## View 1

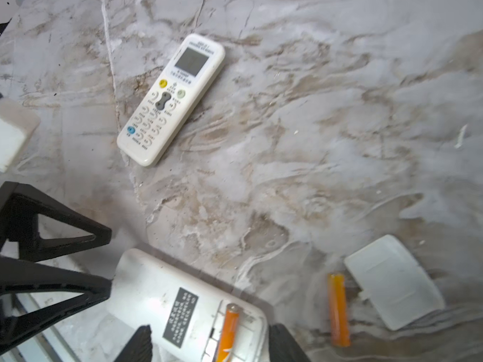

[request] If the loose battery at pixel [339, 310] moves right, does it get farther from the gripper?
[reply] yes
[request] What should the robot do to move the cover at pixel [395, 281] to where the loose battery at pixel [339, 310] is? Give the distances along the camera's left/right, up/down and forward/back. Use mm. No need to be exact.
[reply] left: 37mm / down: 18mm / back: 0mm
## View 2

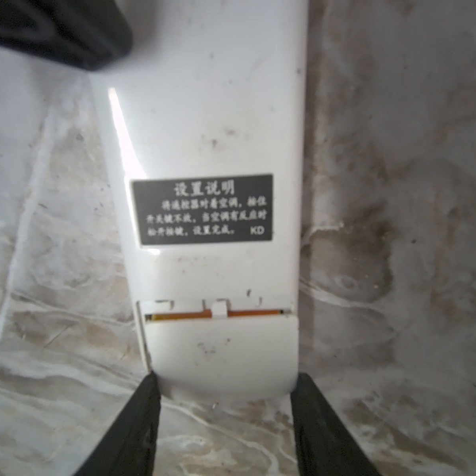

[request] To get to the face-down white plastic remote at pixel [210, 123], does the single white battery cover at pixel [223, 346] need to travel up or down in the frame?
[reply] up
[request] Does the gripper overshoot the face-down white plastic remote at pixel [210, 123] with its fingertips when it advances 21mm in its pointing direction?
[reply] yes
